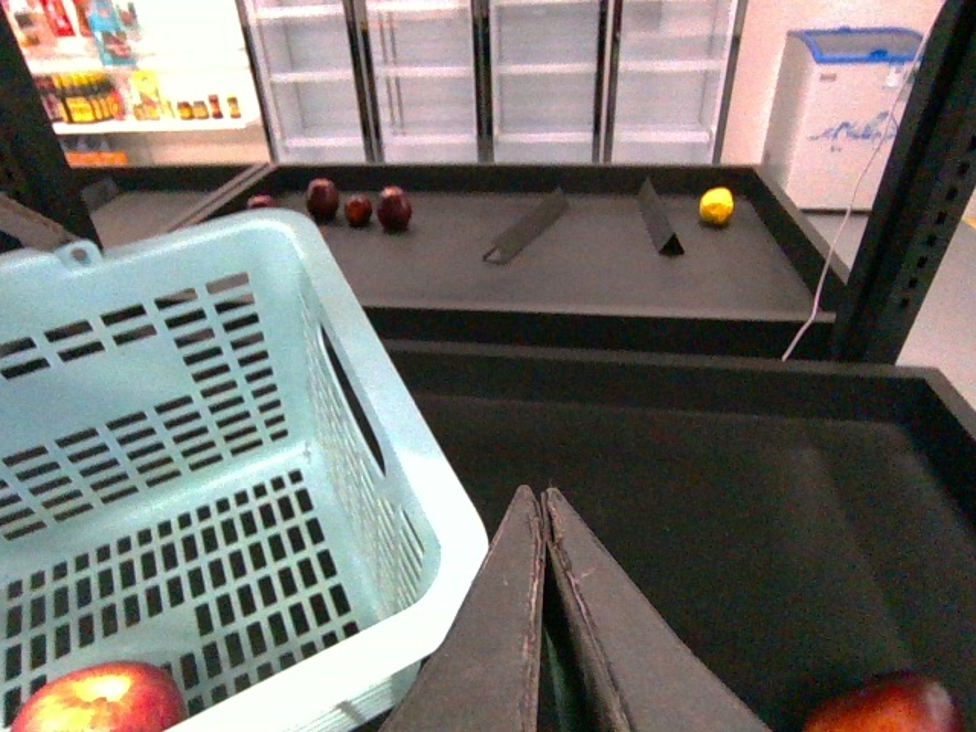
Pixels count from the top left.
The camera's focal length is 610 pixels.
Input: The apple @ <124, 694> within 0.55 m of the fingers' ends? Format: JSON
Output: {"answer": true}
